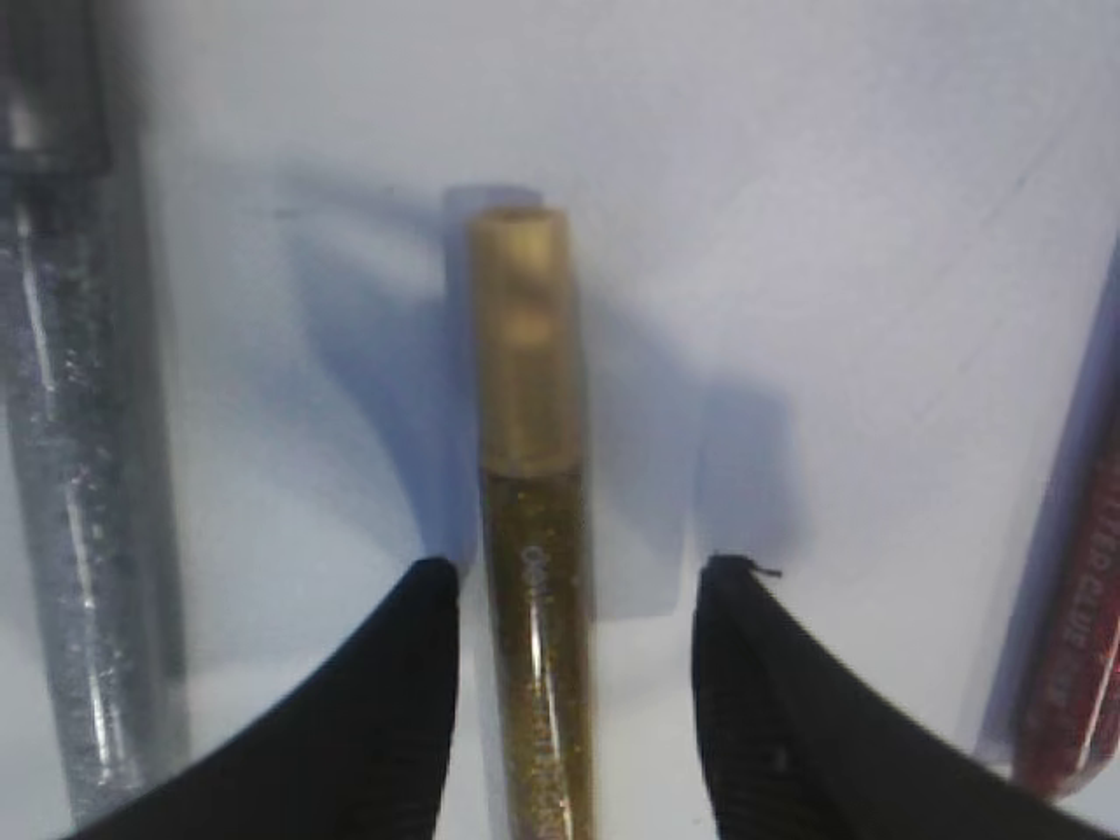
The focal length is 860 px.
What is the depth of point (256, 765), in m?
0.072
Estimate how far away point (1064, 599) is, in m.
0.136
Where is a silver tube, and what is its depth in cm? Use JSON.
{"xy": [81, 492], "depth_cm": 10.6}
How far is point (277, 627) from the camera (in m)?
0.126
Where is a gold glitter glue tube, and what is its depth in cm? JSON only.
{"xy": [529, 525], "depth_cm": 11.0}
